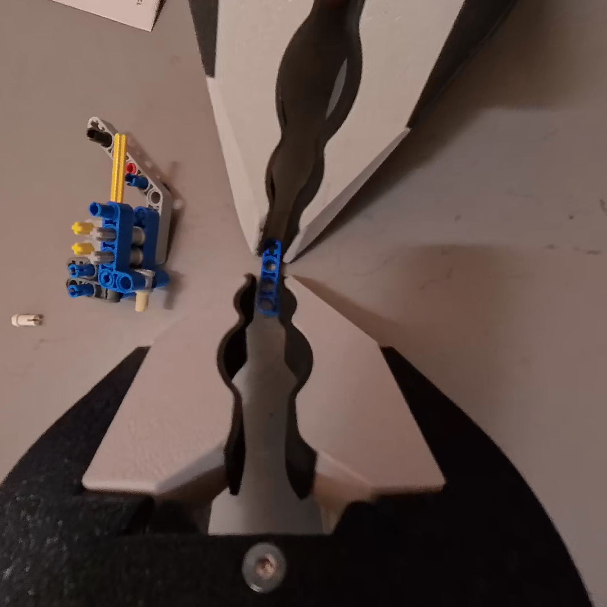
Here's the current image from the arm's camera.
Could you check which is nearer to the camera, the assembly @ column 123, row 231 or the beam @ column 269, row 277? Use a full sentence. For the assembly @ column 123, row 231 versus the beam @ column 269, row 277, closer to the camera is the assembly.
Tell me how far it is between the beam @ column 269, row 277 and the assembly @ column 123, row 231. Give it in inches. Use a full sentence. The estimated distance from the assembly @ column 123, row 231 to the beam @ column 269, row 277 is 2.3 inches.
What is the distance between the camera and the tabletop @ column 491, row 306? Give it in inches. Use a full sentence. The range from the camera to the tabletop @ column 491, row 306 is 6.1 inches.
From this vantage point, how far off is pixel column 380, row 64? Give it in inches. Use a full sentence. In camera coordinates, pixel column 380, row 64 has a depth of 4.2 inches.
Depth reading at pixel column 383, row 75? Give it in inches. Use a full sentence. In this image, the depth of pixel column 383, row 75 is roughly 4.3 inches.
